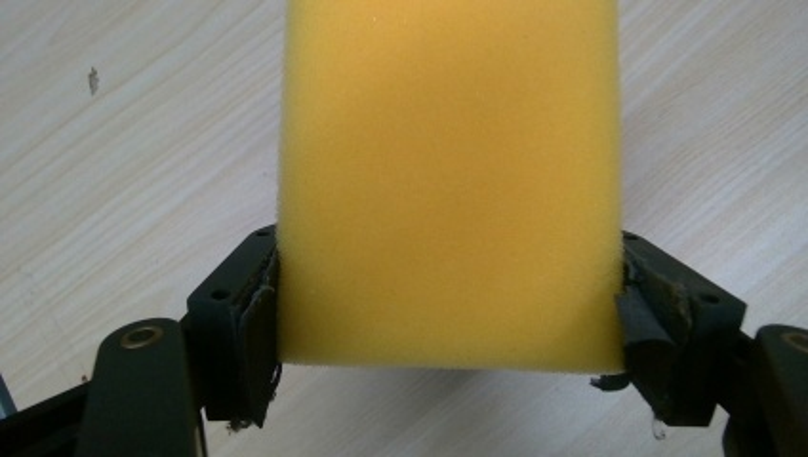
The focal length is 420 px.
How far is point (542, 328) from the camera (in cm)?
7.8
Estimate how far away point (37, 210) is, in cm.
20.5
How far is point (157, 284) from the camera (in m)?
0.19
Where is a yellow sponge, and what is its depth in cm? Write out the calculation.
Pixel: (450, 210)
Opposite edges: (281, 185), (618, 185)
Span in the image = 618 - 281 = 337 px
True span ≈ 6.8 cm
Depth = focal length · true span / span in the image = 420 · 6.8 / 337 = 8.5 cm
